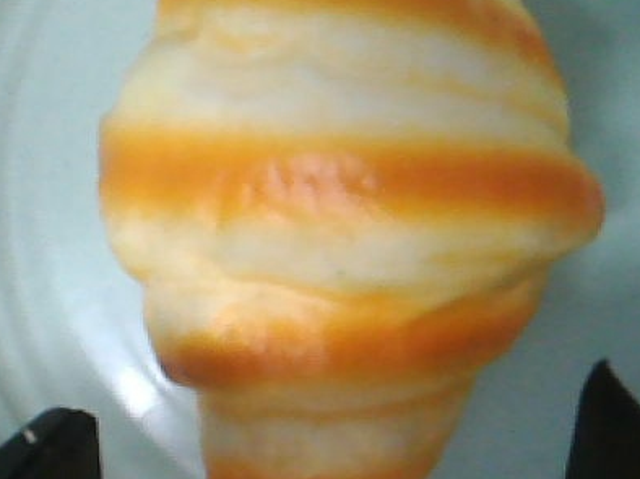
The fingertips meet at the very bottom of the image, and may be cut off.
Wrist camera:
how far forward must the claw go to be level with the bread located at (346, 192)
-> 0.5 centimeters
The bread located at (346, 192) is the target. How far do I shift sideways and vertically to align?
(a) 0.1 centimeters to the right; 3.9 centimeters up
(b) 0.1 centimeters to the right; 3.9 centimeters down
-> a
